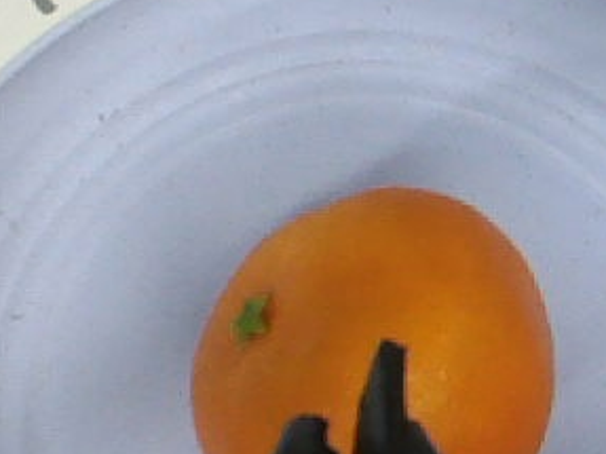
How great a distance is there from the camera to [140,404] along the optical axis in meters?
0.24

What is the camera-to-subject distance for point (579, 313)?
0.24 metres

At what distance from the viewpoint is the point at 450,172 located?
253 millimetres

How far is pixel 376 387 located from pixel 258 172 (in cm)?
13.0

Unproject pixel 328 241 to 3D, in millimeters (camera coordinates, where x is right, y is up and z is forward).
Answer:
(5, -3, 187)

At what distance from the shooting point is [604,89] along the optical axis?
0.798 feet

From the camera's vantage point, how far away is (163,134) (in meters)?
0.25

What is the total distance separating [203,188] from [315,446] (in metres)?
0.14

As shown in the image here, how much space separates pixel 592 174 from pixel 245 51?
8.8 centimetres

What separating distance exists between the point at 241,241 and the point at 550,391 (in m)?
0.09

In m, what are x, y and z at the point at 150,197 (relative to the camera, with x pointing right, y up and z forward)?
(-0.036, 0.007, 0.249)

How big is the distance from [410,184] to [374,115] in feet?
0.06

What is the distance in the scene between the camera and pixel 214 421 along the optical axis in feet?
0.62

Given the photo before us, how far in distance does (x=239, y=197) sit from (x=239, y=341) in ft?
0.23

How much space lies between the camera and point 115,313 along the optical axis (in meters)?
0.25

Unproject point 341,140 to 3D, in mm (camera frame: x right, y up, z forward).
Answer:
(9, 21, 254)

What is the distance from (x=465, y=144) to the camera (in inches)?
9.96

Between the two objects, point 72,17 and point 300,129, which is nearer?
point 72,17

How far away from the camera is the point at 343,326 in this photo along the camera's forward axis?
0.17 metres
